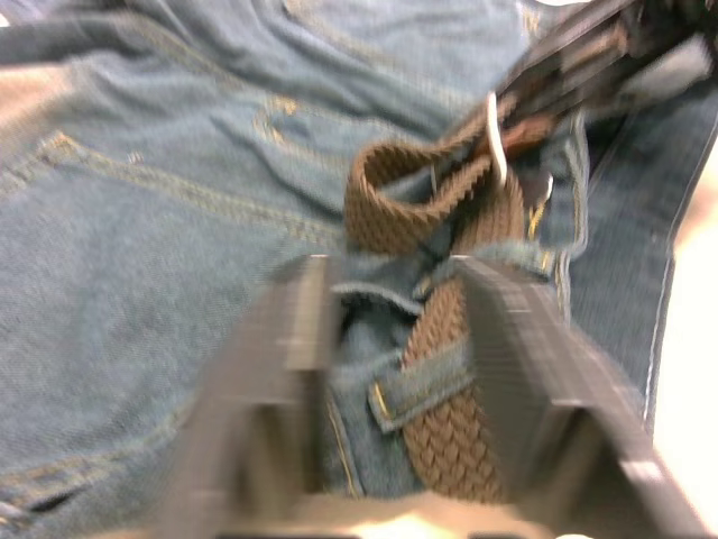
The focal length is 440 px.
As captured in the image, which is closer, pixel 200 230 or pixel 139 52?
pixel 200 230

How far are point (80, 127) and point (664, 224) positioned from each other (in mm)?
295

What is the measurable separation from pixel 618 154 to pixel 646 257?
0.063 m

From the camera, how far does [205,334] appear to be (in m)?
0.158

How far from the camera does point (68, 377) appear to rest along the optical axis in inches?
5.74

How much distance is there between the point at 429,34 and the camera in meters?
0.306

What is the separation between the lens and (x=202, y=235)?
188 mm

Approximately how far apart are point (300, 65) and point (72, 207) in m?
0.152

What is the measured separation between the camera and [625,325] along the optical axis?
0.176 metres

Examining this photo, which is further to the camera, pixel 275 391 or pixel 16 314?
pixel 16 314

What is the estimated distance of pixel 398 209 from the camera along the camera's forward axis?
0.162 metres

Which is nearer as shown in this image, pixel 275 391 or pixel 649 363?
pixel 275 391

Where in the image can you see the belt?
(449, 439)

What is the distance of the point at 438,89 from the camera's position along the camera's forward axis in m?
0.259

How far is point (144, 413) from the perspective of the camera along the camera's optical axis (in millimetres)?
137

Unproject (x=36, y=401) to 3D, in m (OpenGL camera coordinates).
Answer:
(-0.102, -0.042, -0.140)

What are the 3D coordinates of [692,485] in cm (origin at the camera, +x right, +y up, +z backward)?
(11.0, -7.0, -14.2)

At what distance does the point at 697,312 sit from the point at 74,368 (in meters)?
0.244
